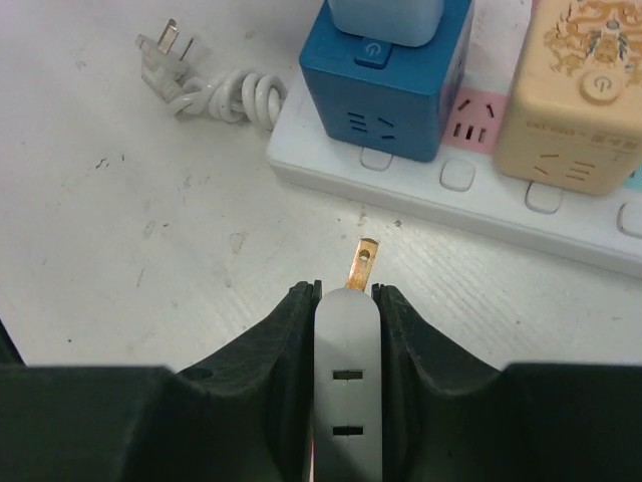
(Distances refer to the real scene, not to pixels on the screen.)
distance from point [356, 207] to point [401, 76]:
97 mm.
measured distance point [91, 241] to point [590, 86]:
282 mm.
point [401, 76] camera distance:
163 mm.
